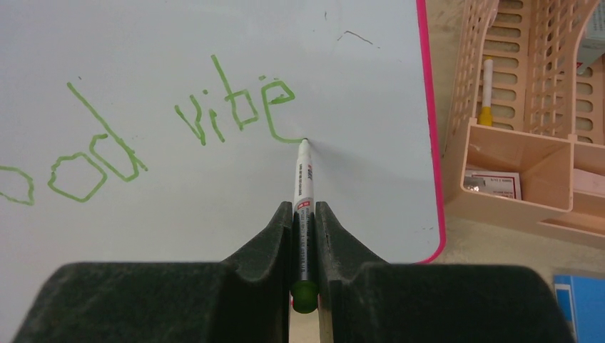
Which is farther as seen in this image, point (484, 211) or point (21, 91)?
point (484, 211)

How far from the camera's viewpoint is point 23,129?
0.191 metres

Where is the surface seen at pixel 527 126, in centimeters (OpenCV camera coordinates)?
(23.8, -5.4, 33.3)

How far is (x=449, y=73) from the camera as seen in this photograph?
38.4 centimetres

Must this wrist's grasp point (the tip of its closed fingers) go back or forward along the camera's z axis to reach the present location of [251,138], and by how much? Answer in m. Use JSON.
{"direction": "forward", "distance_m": 0.057}

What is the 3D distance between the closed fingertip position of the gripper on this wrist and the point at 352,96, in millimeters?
86

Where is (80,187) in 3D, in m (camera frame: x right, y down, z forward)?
(-0.159, 0.007, 0.214)

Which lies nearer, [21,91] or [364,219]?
[21,91]

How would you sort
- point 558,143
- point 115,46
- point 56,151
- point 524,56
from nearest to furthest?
point 115,46 < point 56,151 < point 558,143 < point 524,56

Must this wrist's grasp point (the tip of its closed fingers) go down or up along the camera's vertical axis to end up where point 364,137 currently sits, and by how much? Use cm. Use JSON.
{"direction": "up", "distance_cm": 4.2}

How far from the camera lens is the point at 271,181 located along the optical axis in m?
0.226

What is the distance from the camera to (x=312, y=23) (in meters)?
0.173

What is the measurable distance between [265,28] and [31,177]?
186mm

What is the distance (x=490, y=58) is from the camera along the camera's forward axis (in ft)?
1.223

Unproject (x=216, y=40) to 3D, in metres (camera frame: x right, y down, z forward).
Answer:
(-0.052, -0.077, 0.175)

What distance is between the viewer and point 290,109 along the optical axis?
0.649 ft

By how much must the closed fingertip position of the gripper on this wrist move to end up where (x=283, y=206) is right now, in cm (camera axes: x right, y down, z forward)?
(-0.9, -0.2, -1.4)

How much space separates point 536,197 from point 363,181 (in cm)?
17.9

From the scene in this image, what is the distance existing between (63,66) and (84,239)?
131mm

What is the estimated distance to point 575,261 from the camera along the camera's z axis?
302 mm

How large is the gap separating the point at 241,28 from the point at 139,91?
73 mm

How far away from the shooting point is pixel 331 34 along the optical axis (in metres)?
0.176

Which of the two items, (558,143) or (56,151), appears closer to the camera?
(56,151)

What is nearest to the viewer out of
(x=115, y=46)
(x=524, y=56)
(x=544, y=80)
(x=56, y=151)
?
(x=115, y=46)

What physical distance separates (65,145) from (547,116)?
40.7cm

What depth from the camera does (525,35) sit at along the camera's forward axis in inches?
14.87

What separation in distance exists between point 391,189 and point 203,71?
0.504 feet
